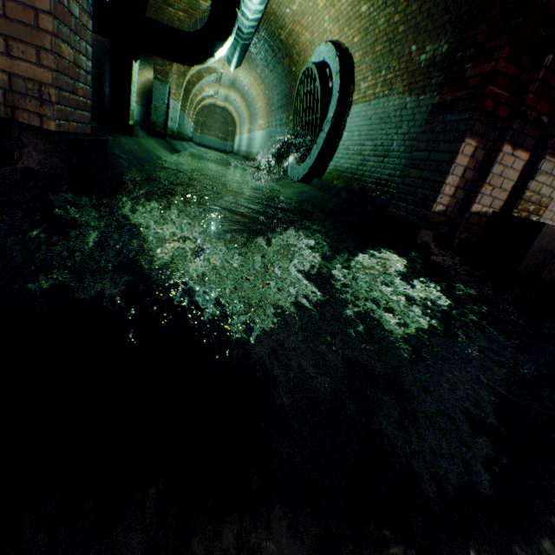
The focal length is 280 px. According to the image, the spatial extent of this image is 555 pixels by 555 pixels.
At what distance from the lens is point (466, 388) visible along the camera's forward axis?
1.43m

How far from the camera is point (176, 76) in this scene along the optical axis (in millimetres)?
13711

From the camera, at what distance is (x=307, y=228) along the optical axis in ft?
12.3

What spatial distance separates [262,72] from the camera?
1311 centimetres

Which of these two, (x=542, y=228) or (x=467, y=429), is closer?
(x=467, y=429)

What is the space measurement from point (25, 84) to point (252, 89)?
1787 cm

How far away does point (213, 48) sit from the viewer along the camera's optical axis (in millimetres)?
6184

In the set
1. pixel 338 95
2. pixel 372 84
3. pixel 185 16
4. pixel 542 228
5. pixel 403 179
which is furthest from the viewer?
pixel 185 16

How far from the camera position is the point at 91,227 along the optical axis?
1668mm

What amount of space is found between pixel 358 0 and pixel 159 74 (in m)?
7.34

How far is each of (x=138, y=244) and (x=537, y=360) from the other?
2.40 meters

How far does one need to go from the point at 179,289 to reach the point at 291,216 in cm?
316

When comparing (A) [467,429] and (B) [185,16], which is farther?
(B) [185,16]

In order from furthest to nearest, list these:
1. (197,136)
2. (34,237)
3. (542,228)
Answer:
(197,136) > (542,228) > (34,237)

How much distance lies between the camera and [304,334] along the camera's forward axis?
1599mm

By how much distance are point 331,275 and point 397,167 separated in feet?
9.63

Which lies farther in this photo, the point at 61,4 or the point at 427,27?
the point at 427,27

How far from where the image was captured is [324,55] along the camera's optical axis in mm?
6961

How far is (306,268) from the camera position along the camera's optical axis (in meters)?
2.53

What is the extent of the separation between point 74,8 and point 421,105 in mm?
4218

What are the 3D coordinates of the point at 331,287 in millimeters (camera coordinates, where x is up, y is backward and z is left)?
(-81, -2248, -439)

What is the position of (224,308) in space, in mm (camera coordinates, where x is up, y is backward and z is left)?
(-173, -1562, 300)

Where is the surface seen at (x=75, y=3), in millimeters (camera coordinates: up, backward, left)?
(1849, -1869, 1364)
